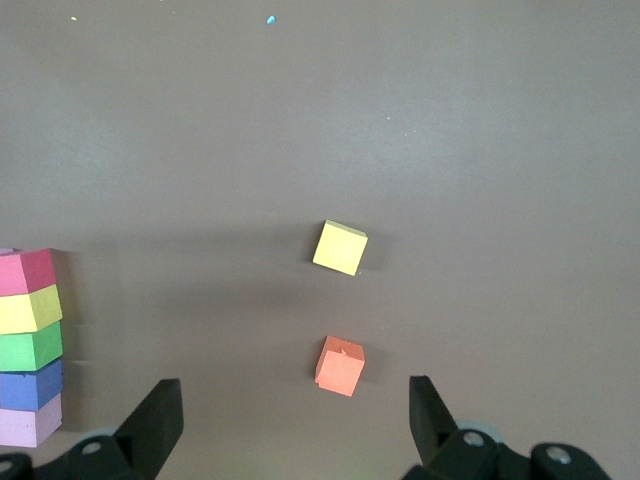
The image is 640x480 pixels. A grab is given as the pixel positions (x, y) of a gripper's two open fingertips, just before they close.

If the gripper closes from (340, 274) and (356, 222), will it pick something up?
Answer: Yes

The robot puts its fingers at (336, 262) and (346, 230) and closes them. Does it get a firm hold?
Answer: No

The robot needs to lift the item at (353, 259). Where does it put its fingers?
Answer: [[313, 236], [366, 254]]

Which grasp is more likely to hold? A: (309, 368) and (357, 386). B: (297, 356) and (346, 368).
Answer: A

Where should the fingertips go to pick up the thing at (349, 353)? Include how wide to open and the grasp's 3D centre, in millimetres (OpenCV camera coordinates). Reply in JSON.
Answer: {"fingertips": [[314, 356], [363, 371]], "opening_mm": 79, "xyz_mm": [26, 192, 606]}

